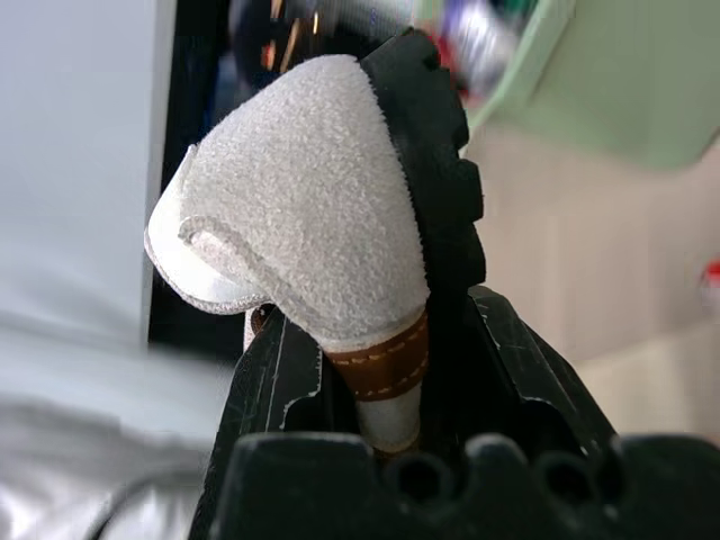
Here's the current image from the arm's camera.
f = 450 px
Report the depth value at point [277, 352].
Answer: ~2.6 inches
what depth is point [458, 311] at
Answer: ~2.7 inches
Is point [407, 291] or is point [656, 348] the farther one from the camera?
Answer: point [656, 348]
